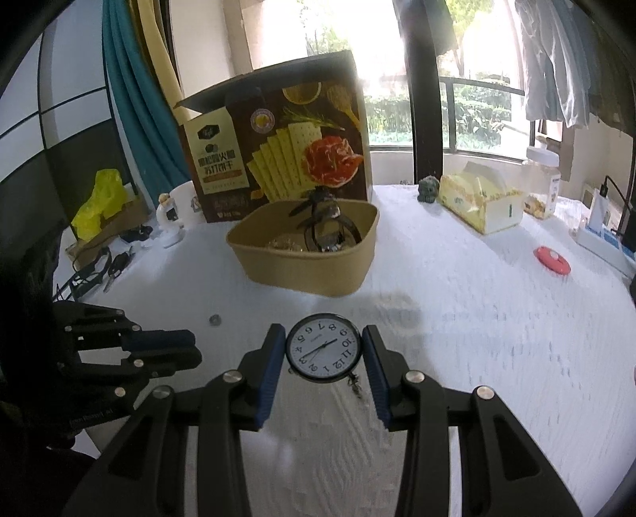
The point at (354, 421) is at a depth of 139 millimetres.
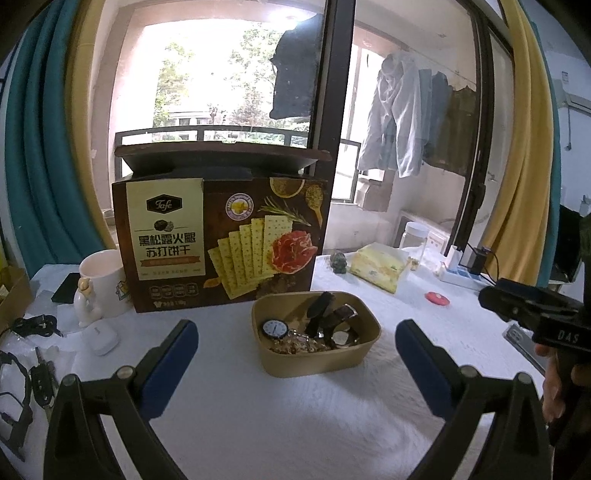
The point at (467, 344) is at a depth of 312 millimetres.
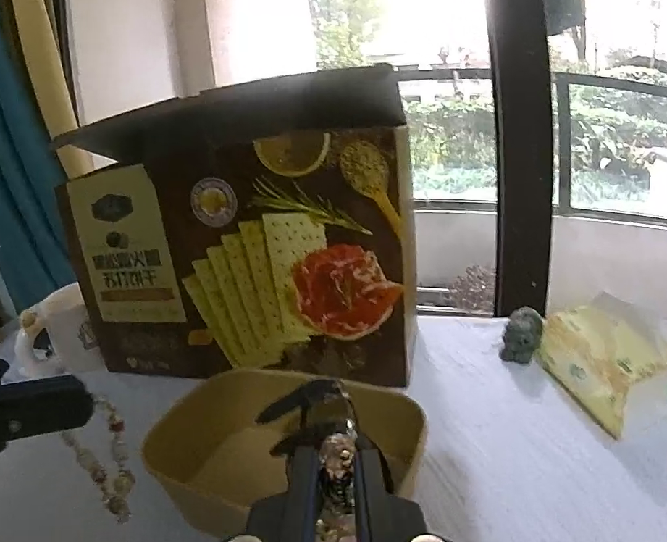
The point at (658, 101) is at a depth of 1565 millimetres.
